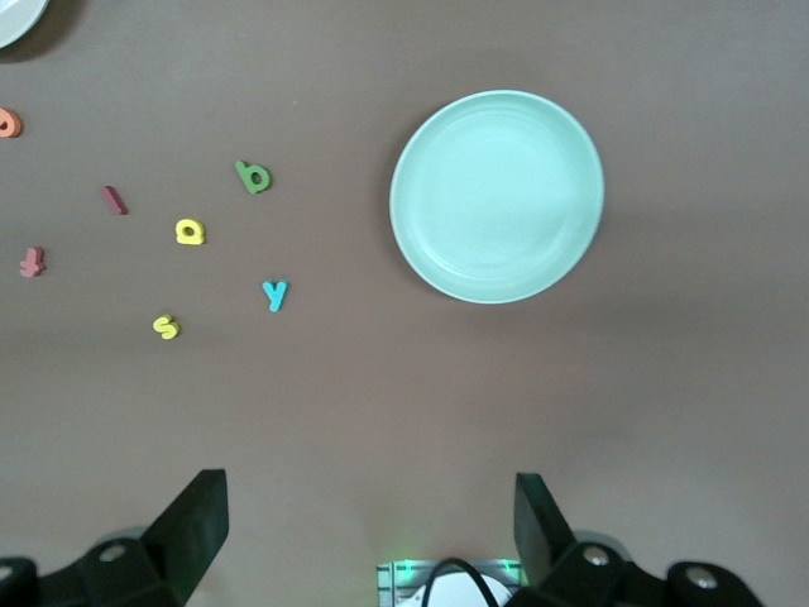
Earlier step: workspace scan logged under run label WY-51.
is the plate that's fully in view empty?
Yes, it's empty
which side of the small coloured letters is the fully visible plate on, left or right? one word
Right
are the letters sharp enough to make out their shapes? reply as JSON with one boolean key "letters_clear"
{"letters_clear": true}
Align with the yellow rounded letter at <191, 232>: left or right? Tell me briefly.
Left, judging by the image.
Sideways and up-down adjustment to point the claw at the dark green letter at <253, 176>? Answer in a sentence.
Jog 134 mm to the left and 147 mm up.
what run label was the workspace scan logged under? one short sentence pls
The scan was logged under run label WY-51.
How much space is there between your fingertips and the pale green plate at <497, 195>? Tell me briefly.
Estimated at 367 mm.
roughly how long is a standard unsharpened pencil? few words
About 19 cm
